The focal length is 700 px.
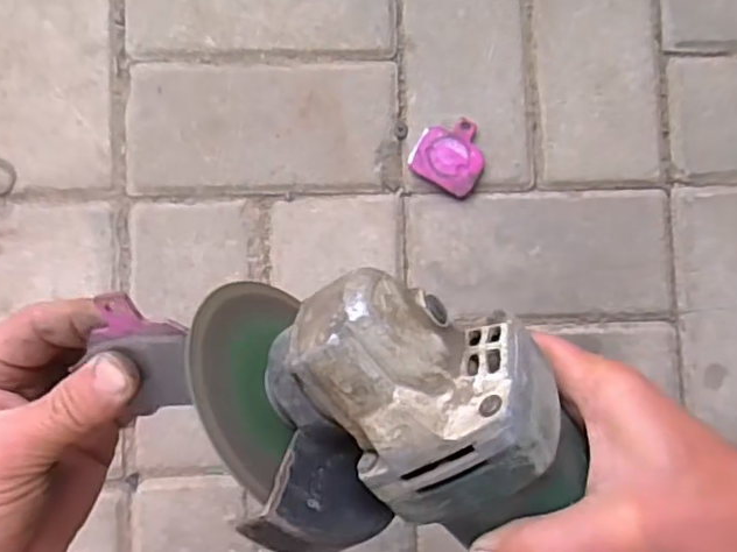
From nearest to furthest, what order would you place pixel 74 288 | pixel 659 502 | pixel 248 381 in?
1. pixel 659 502
2. pixel 248 381
3. pixel 74 288

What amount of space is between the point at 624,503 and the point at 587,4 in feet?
1.342

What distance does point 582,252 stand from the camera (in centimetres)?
50.7

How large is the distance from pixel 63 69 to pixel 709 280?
490mm

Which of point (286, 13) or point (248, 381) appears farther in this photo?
point (286, 13)

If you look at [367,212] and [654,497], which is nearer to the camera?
[654,497]

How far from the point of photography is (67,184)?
0.498 meters

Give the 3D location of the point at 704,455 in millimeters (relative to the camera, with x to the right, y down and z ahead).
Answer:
(117, 62, 238)

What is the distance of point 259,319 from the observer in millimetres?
269

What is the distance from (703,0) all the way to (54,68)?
1.577 feet

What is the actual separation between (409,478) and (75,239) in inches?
13.85

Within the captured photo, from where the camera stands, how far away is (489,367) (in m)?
0.232

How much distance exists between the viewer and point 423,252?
50.6cm

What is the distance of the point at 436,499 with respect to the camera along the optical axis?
23.6cm

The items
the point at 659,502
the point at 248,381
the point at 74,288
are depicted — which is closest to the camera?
the point at 659,502

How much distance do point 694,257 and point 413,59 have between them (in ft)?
0.830

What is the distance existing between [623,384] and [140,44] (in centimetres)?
41.1

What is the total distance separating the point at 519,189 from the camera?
0.509m

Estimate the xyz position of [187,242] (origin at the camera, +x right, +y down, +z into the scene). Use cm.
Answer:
(-12.8, -2.3, 49.5)

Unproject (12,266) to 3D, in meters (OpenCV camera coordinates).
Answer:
(-0.247, -0.007, 0.490)

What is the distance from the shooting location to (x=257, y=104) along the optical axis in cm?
50.0

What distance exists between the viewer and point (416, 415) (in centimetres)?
22.5

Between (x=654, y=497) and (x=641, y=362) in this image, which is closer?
(x=654, y=497)
